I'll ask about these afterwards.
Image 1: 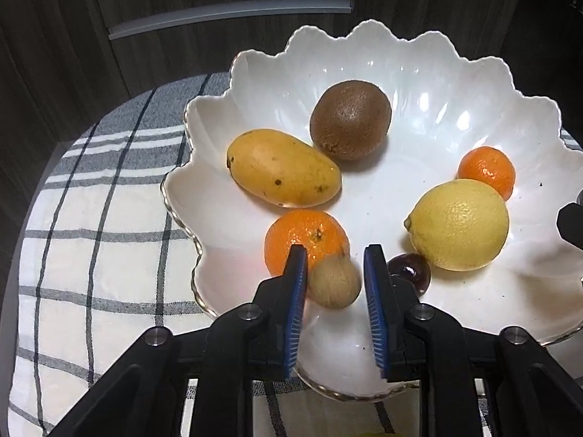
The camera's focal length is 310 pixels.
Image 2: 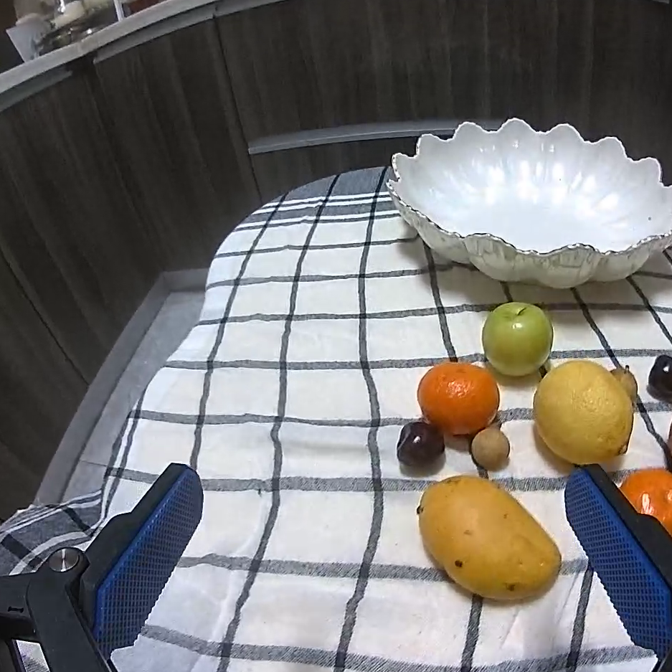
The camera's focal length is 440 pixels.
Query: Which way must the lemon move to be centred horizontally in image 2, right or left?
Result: left
